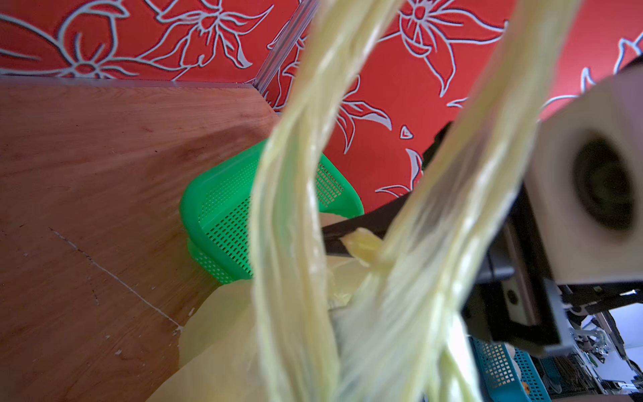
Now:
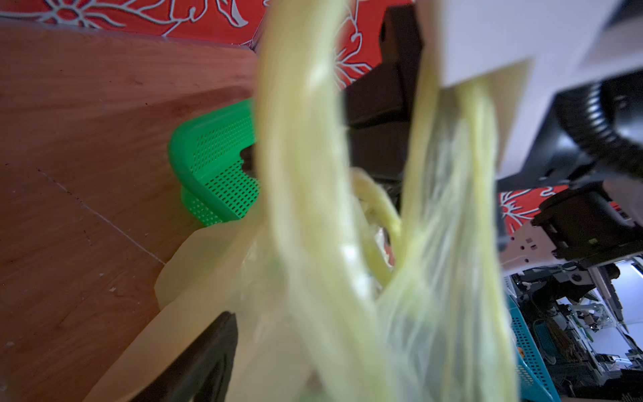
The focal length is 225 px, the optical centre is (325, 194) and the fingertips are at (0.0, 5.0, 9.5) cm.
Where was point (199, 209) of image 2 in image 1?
[205, 260]
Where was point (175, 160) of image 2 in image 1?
[186, 214]
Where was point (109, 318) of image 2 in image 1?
[114, 385]
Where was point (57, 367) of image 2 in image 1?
out of view
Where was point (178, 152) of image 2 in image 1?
[189, 205]
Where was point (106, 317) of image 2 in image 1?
[112, 384]
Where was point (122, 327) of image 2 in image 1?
[126, 393]
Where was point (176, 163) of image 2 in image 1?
[186, 218]
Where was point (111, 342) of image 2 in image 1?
out of view
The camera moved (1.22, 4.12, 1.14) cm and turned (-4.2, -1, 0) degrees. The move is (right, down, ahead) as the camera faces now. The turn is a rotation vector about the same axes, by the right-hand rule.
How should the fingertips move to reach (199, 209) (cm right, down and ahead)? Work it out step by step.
In image 1: (205, 260)
Lens distortion: small, but non-square pixels can throw off triangulation
Depth by eye ≈ 29.5 cm
Right of the camera ≈ -16.5 cm
Down from the camera ≈ 1.8 cm
From the fingertips = (right, down, depth) - fingertips = (-16.5, 1.8, 29.5) - (0.0, 5.0, 9.5) = (-16.5, -3.2, 20.0) cm
Between the fingers? no
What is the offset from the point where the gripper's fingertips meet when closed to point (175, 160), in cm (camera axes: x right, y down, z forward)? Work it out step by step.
In image 1: (186, 214)
Lens distortion: small, but non-square pixels can throw off triangulation
Depth by eye ≈ 25.3 cm
Right of the camera ≈ -16.8 cm
Down from the camera ≈ -3.6 cm
From the fingertips = (right, down, depth) - fingertips = (-16.8, -3.6, 25.3) - (0.0, 5.0, 9.5) = (-16.8, -8.6, 15.8) cm
Between the fingers? no
